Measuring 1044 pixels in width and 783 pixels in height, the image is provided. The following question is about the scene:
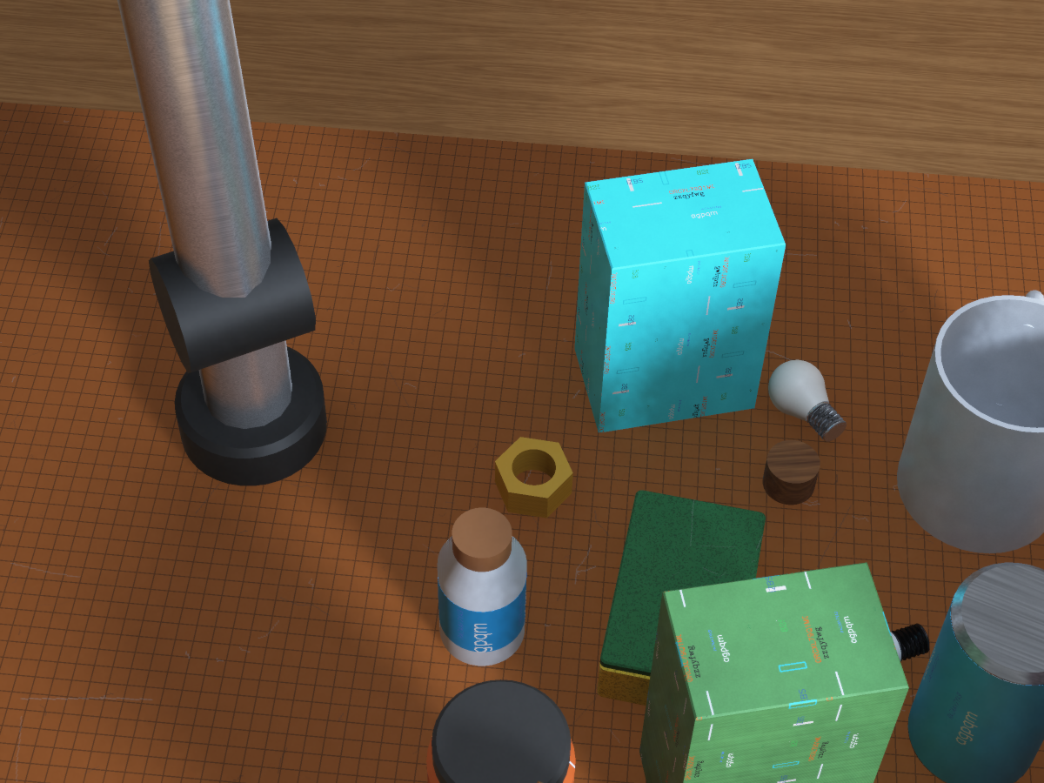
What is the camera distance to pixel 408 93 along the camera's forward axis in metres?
2.315

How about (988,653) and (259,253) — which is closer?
(988,653)

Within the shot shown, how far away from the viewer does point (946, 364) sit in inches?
40.92

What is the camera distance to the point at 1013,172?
7.379ft

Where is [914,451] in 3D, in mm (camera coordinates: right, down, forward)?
(216, 33, 1034)

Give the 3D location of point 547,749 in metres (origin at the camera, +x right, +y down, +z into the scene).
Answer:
(0.011, 0.155, 0.812)

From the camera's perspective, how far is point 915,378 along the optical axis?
112.1 cm

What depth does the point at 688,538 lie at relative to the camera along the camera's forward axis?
100.4cm

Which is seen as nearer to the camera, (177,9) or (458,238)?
(177,9)

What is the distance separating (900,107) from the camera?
2313 mm

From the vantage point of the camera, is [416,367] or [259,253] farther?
[416,367]

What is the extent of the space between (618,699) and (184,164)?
0.354 metres

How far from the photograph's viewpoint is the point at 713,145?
2.268 metres

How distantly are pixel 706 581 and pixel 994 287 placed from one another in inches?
12.27

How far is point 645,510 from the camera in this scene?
1015mm

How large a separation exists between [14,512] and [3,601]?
5.8cm

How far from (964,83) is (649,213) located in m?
1.454
